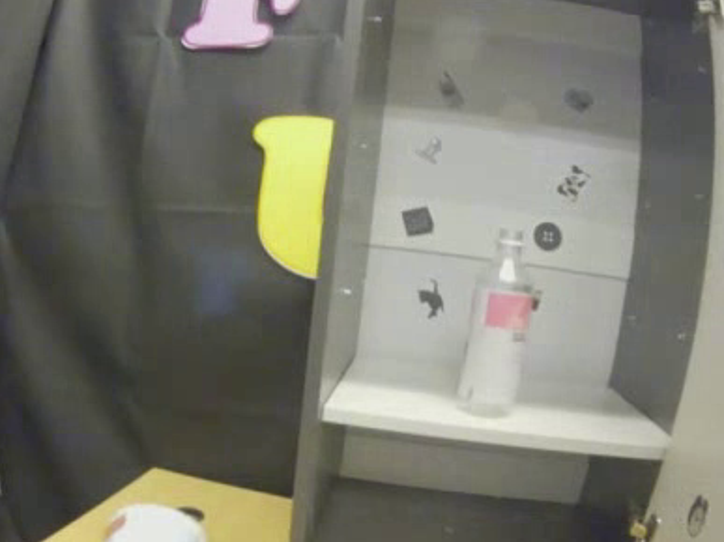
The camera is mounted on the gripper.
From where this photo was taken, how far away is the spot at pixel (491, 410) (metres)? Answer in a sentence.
Relative to the camera, the spot at pixel (491, 410) sits at a depth of 0.540 metres.
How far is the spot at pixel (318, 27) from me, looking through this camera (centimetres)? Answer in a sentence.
The distance from the camera to the spot at pixel (318, 27) is 101.4 centimetres.
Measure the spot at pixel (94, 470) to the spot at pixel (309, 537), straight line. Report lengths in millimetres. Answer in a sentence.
Measured point to point, the spot at pixel (94, 470) and the spot at pixel (309, 537) are 663 millimetres apart.
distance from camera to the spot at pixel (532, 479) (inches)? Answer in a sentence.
The spot at pixel (532, 479) lies at roughly 27.8 inches from the camera.
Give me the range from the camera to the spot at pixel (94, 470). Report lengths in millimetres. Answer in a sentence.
The spot at pixel (94, 470) sits 986 millimetres from the camera.
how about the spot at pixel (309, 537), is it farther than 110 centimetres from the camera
no
